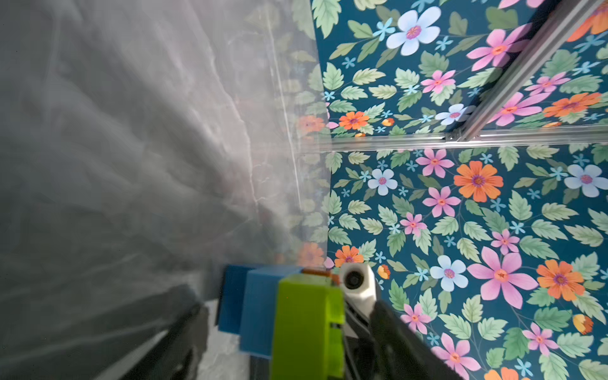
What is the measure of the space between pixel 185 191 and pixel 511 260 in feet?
2.674

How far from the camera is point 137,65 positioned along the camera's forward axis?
6.9 centimetres

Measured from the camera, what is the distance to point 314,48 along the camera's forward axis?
34.9 cm

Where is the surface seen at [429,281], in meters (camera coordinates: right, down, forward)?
(0.386, 0.240, 0.604)

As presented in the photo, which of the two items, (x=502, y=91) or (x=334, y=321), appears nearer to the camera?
(x=334, y=321)

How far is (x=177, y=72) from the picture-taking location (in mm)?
84

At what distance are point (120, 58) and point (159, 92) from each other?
0.045 ft

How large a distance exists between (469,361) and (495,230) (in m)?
0.332

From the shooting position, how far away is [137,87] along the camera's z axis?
6.9 cm

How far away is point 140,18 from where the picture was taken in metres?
0.069

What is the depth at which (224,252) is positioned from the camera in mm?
117

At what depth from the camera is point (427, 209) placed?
0.653m

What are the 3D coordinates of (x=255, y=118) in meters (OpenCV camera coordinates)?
(-0.027, -0.048, 0.150)

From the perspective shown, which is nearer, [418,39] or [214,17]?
[214,17]

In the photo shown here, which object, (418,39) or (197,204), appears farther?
(418,39)

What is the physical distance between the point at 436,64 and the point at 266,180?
19.48 inches

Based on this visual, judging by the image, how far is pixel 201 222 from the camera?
0.099m

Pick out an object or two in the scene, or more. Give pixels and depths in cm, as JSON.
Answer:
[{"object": "blue brick", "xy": [259, 312], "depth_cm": 9.2}, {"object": "lime brick", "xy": [306, 326], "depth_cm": 6.9}]
